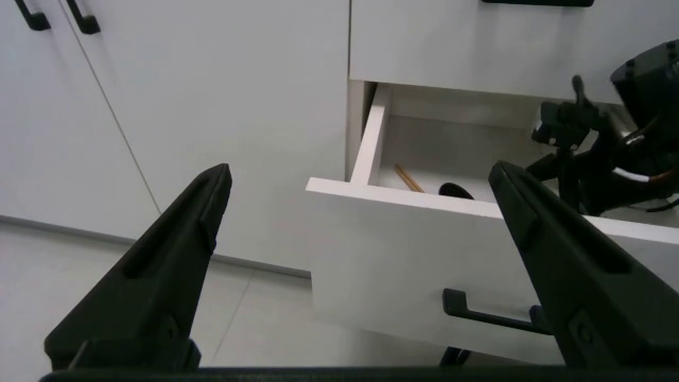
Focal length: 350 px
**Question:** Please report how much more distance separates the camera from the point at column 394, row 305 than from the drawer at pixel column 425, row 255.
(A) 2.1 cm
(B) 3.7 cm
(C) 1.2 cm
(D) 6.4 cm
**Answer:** (D)

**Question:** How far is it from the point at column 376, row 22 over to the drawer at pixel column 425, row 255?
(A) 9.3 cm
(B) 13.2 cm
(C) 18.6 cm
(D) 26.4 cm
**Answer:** (D)

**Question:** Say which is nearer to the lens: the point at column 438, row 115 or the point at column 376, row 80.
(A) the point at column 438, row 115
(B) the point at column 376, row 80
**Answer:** (B)

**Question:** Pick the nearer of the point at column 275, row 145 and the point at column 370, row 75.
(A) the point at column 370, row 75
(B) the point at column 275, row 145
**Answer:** (A)

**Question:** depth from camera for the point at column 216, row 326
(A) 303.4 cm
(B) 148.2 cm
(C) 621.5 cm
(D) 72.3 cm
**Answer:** (D)

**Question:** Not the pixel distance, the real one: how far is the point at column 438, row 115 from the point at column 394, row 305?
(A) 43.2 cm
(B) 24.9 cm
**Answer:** (A)

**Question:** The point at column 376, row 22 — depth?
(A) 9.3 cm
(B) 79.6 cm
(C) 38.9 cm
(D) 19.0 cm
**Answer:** (C)

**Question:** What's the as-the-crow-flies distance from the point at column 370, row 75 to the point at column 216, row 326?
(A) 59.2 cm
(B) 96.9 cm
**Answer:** (A)

